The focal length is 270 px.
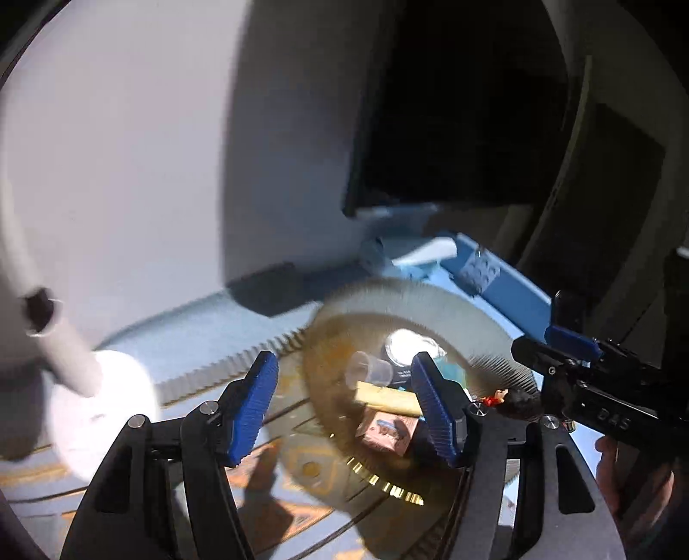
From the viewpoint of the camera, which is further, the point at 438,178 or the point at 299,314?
the point at 299,314

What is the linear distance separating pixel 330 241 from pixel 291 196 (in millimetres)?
109

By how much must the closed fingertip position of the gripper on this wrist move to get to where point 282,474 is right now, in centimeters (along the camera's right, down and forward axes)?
(-5.2, 13.2, 5.8)

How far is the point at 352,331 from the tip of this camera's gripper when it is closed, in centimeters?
18.4

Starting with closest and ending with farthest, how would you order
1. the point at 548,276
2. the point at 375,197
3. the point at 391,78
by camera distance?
the point at 391,78 < the point at 375,197 < the point at 548,276

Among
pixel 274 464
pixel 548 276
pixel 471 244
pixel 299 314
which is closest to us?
pixel 274 464

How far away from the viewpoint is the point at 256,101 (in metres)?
0.204

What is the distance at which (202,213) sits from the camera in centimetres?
24.4

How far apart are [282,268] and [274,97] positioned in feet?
0.743

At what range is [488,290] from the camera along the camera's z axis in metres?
0.461

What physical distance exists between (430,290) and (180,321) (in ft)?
1.078

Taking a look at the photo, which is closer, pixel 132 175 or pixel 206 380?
pixel 132 175

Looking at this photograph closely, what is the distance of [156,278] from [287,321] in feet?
0.569

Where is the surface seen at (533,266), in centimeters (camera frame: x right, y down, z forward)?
(131.8, -14.0, 146.4)

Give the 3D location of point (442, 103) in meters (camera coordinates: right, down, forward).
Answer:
(0.104, -0.189, 0.210)

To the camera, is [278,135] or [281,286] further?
[281,286]

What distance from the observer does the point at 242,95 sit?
0.192 m

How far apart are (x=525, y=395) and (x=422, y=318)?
181 mm

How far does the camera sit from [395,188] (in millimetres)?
250

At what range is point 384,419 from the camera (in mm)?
215

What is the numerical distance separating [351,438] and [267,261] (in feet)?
0.797

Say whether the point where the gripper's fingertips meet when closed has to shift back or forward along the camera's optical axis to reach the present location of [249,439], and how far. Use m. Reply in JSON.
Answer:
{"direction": "back", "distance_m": 0.053}

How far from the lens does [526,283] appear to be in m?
0.394

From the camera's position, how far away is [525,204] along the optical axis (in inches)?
26.05

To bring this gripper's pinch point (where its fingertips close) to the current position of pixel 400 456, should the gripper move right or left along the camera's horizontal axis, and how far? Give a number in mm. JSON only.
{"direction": "right", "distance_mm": 53}

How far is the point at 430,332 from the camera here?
14.31 inches

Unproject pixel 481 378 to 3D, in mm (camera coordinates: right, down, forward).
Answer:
(189, 123, 307)
